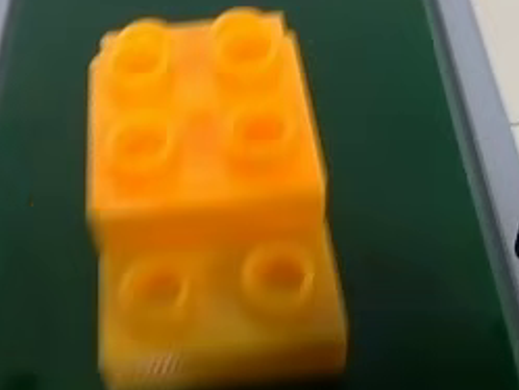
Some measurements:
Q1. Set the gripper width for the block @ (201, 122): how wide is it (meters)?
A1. Approx. 0.029 meters

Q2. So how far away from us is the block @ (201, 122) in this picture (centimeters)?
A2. Approx. 10.9 centimeters

